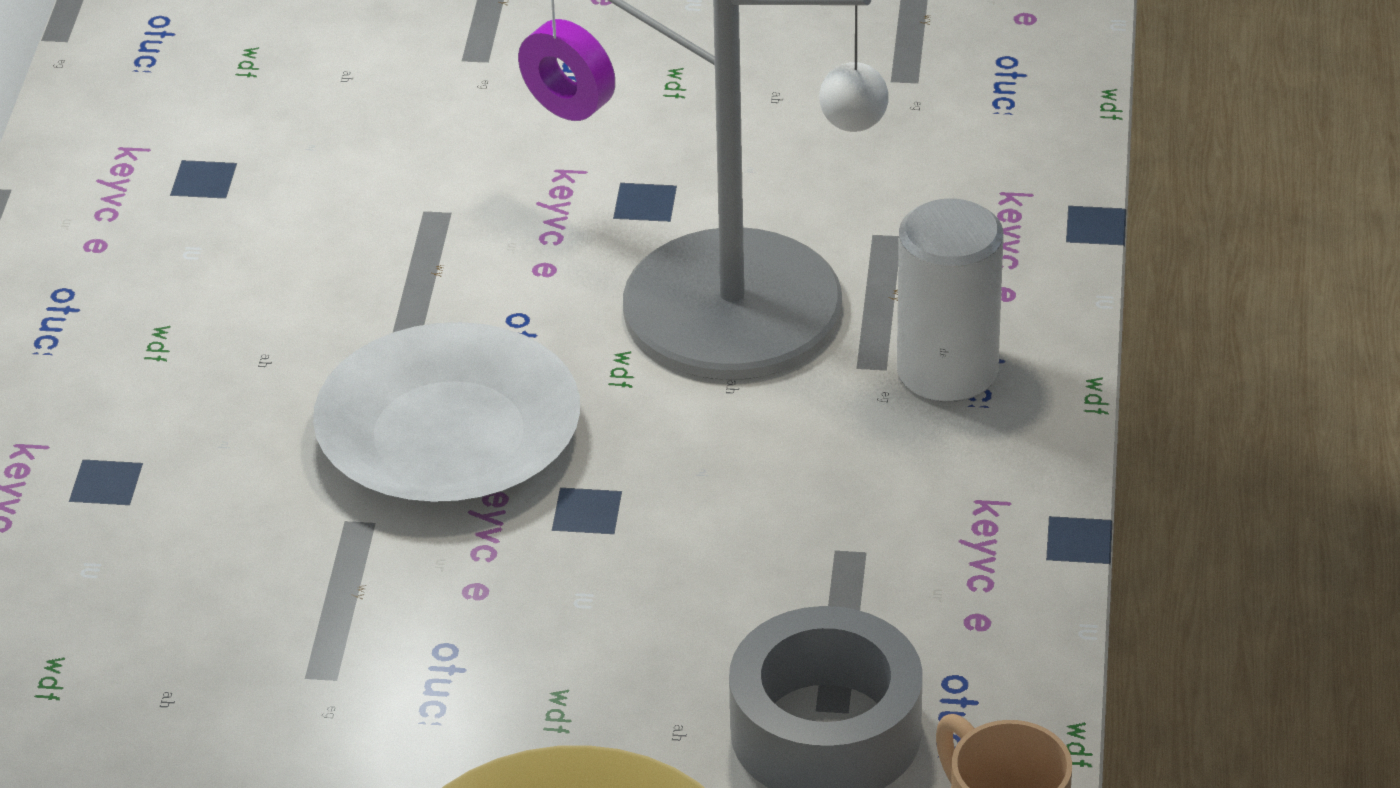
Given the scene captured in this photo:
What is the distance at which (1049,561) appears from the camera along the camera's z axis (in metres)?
2.43

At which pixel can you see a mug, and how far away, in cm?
(1002,755), 223.9 cm

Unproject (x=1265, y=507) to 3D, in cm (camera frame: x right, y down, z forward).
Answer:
(54.5, 10.9, 379.5)

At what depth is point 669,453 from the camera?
8.245 ft

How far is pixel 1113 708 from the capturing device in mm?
3602

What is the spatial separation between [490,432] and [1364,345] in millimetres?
1653

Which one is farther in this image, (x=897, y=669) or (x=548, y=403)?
(x=548, y=403)

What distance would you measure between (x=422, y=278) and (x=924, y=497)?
0.40m

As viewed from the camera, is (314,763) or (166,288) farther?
(166,288)

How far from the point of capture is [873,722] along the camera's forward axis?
2268 mm

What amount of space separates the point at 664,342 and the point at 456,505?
0.622 feet

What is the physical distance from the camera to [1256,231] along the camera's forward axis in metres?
4.11

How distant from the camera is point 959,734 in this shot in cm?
223.4

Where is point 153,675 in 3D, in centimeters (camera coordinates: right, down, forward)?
(-33.0, 17.0, 237.6)

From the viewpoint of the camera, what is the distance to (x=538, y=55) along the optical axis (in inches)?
101.78

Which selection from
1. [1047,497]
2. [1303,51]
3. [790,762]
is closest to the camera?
[790,762]

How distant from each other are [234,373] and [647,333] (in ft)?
0.89

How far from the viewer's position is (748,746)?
2290 mm
